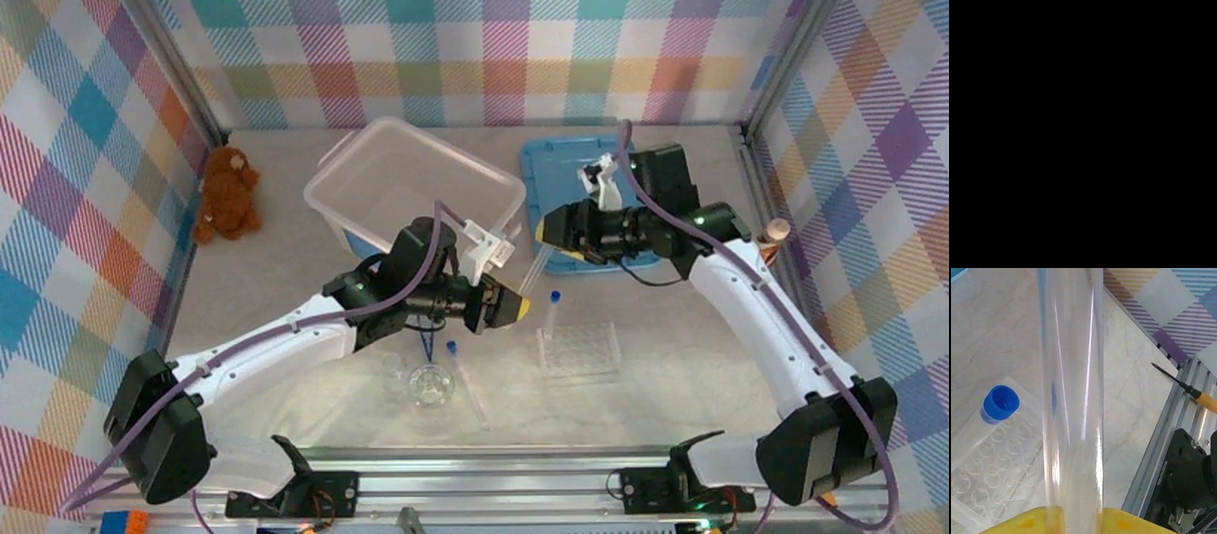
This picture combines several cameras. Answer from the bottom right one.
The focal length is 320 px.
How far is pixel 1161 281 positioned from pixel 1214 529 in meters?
0.437

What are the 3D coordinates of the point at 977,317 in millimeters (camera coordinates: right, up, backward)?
(-126, 99, -370)

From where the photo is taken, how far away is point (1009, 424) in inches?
13.09

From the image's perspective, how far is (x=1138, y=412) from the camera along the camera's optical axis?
47.2 cm

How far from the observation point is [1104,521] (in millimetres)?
80

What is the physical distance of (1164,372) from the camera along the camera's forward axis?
559mm

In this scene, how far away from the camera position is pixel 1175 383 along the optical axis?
1.869ft

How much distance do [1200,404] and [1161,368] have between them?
3.96 inches

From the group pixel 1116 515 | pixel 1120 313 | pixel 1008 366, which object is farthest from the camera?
pixel 1120 313

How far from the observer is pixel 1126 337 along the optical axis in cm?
53.8

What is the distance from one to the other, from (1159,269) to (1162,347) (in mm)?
144

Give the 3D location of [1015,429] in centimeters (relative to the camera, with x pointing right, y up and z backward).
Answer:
(-7.3, -3.0, -33.6)

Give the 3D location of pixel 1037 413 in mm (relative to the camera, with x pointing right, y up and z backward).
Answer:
(-54, -14, -362)

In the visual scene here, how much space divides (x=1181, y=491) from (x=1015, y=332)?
293 mm

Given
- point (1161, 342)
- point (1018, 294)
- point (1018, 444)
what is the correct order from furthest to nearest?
point (1161, 342) → point (1018, 294) → point (1018, 444)

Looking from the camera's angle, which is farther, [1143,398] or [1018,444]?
[1143,398]

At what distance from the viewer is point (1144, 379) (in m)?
0.517

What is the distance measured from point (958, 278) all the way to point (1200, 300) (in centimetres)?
42.6

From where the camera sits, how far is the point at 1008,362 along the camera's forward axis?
1.213 ft

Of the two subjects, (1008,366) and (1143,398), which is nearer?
(1008,366)

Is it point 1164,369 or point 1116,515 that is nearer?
point 1116,515

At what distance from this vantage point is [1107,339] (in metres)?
0.504

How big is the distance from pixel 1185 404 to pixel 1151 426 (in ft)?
0.373
